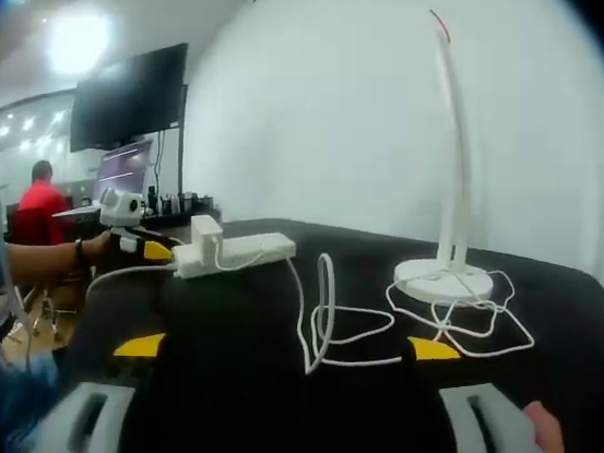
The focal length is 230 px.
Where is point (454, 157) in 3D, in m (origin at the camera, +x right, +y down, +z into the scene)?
(0.194, -0.088, 0.237)

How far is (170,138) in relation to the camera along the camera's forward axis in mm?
2366

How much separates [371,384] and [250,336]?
0.102 meters

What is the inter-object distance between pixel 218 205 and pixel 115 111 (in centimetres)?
102.3

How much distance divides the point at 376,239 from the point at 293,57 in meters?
0.890

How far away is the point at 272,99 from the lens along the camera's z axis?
3.266 ft

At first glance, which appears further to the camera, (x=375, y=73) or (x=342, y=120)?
(x=342, y=120)

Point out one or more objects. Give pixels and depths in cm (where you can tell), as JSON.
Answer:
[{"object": "lamp", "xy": [445, 266], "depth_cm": 26.1}, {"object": "coiled cord", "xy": [334, 321]}]

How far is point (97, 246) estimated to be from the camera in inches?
11.38

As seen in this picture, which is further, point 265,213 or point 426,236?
point 265,213

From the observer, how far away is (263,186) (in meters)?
1.104

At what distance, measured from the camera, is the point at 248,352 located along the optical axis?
0.148 meters

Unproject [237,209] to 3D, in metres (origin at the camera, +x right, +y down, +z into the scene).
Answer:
(-0.382, -0.106, 1.336)

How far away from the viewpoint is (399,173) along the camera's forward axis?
0.601 metres

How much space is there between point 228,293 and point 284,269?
108 millimetres

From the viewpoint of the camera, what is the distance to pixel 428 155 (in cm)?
52.8

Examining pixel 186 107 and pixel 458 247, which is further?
pixel 186 107

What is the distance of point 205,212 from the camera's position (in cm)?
150.6
